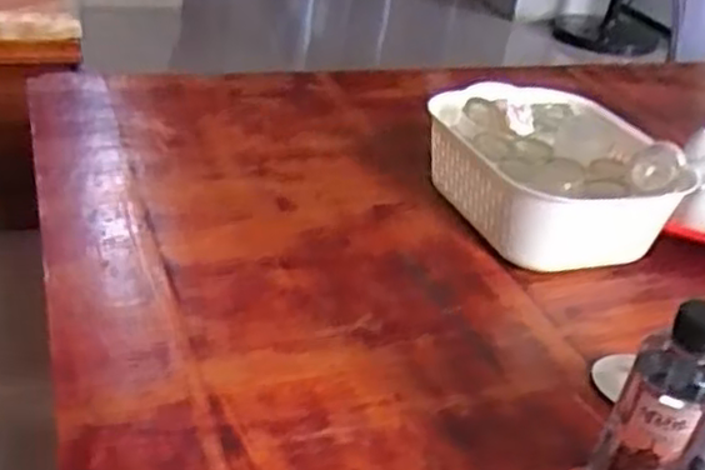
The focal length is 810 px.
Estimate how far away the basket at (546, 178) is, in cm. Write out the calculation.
Opposite edges: (426, 104), (659, 234)
Actual span: about 29.9 cm
Span in the image = sqrt((659 - 426)^2 + (234 - 104)^2) = 267 px
Distance = focal length * actual span / span in the image = 810 * 29.9 / 267 = 90.7 cm
